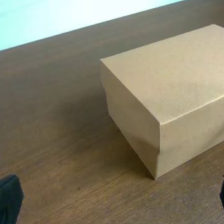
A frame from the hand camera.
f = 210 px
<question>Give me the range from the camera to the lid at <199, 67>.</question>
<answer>22.8 cm.</answer>
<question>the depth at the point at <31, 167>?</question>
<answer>27.7 cm.</answer>
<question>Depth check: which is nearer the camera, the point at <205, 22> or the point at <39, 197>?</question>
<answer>The point at <39, 197>.</answer>
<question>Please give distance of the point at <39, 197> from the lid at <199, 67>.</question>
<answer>23.9 cm.</answer>
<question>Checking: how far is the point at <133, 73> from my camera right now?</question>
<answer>23.2 cm.</answer>
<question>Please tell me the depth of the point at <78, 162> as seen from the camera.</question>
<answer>27.5 cm.</answer>
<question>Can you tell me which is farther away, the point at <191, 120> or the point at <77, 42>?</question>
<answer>The point at <77, 42>.</answer>
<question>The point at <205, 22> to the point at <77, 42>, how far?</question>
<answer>36.6 cm.</answer>
